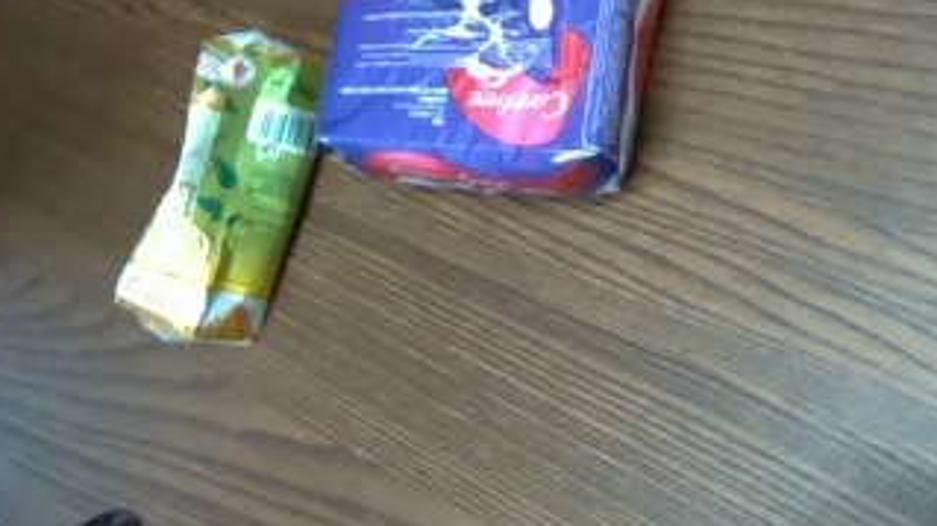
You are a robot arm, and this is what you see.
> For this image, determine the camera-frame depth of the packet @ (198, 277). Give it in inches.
15.9 inches
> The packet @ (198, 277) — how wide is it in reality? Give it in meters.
0.050 meters
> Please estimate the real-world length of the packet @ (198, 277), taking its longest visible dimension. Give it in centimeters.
13.5 centimeters
